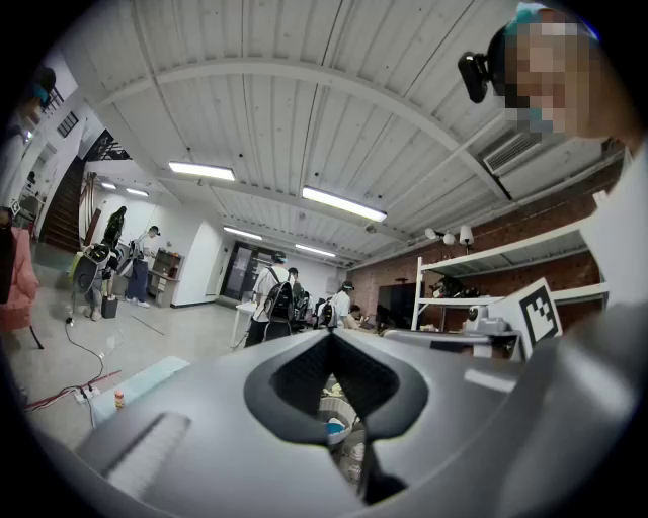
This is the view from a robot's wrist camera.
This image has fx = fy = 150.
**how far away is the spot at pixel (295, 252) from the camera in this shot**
The spot at pixel (295, 252) sits about 202.8 in away.

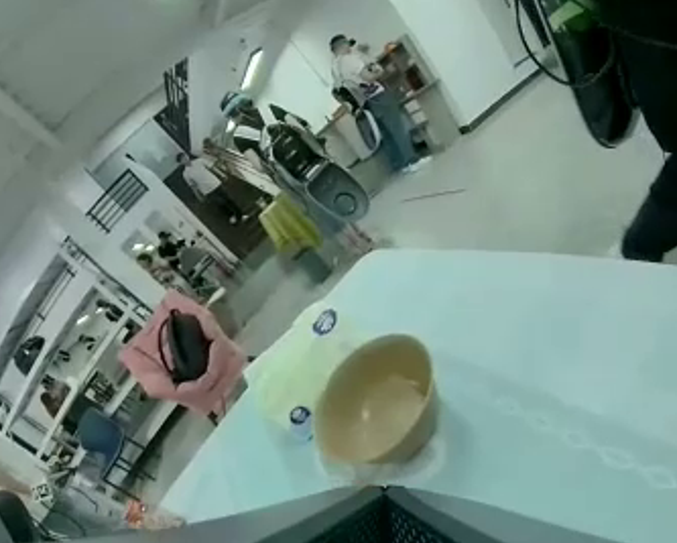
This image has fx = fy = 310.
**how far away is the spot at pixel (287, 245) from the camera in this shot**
The spot at pixel (287, 245) sits about 121.2 in away.

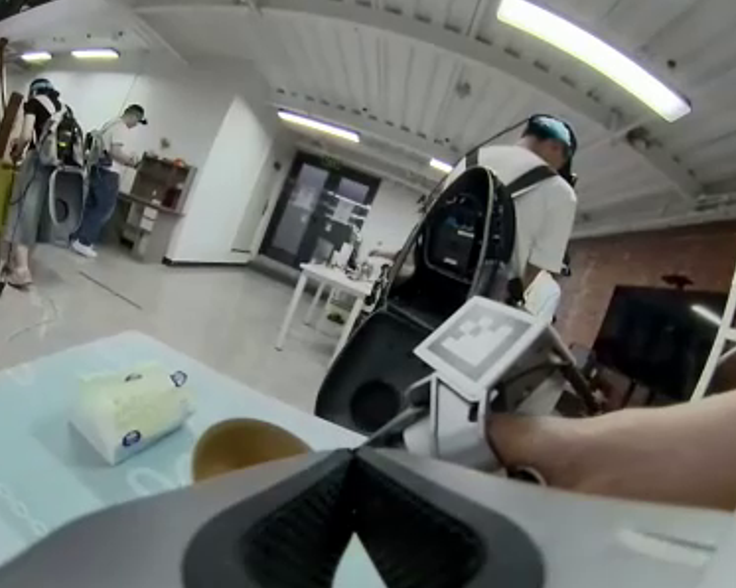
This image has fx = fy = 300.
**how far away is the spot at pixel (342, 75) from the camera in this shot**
The spot at pixel (342, 75) sits about 121.8 in away.

